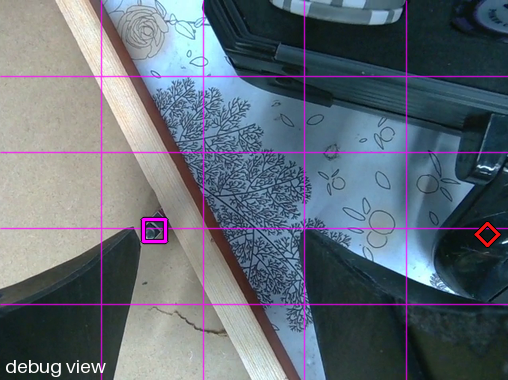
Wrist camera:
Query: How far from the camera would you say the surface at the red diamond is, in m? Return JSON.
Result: {"value_m": 0.110}
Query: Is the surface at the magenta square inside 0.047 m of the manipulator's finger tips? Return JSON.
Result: {"value": true}
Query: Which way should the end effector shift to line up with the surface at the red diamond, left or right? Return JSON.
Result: {"value": "right"}
